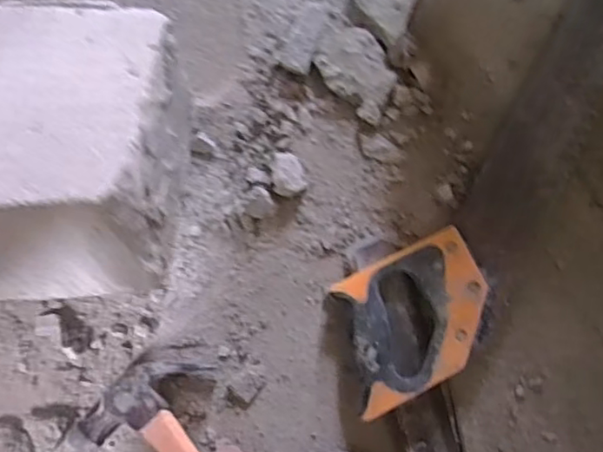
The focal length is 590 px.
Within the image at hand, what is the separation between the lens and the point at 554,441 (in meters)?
0.489

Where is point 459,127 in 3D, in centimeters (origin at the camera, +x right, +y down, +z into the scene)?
(14.4, -9.0, 52.6)

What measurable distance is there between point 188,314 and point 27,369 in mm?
143

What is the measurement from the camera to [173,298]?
527mm

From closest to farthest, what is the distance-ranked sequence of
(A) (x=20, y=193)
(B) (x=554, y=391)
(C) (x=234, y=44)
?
(A) (x=20, y=193)
(B) (x=554, y=391)
(C) (x=234, y=44)

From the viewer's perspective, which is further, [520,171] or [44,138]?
[520,171]

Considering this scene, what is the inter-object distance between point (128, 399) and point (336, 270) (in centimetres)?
20.3

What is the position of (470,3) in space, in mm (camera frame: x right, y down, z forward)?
(157, -206, 540)

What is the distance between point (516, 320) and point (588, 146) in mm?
171

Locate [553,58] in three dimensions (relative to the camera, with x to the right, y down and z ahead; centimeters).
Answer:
(22.9, -15.2, 52.1)

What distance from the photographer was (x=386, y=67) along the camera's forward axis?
0.523m

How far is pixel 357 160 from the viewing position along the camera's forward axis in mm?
530

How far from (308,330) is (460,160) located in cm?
20.4

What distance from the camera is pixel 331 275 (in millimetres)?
519

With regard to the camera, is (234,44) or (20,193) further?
(234,44)

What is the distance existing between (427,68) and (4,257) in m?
0.363

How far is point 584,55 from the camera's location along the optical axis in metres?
0.516

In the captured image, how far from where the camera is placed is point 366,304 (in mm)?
486

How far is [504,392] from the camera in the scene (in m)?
0.502

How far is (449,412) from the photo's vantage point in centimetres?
49.9

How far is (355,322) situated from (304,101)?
0.666 ft

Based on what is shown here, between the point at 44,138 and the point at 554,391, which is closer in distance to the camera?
the point at 44,138

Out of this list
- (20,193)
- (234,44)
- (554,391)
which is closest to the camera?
(20,193)
